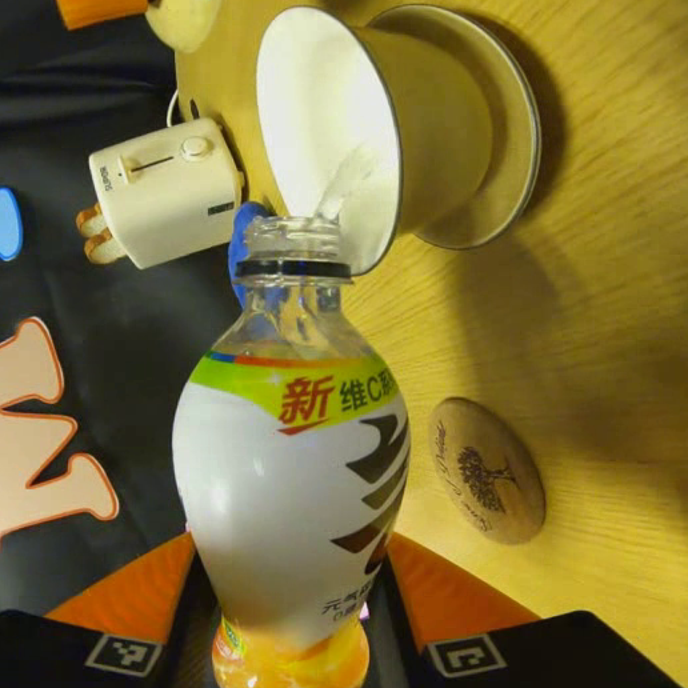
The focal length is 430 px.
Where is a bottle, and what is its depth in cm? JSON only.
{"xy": [292, 415], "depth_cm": 8.1}
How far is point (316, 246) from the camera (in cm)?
9.5
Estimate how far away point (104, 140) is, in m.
0.64
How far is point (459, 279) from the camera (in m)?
0.17
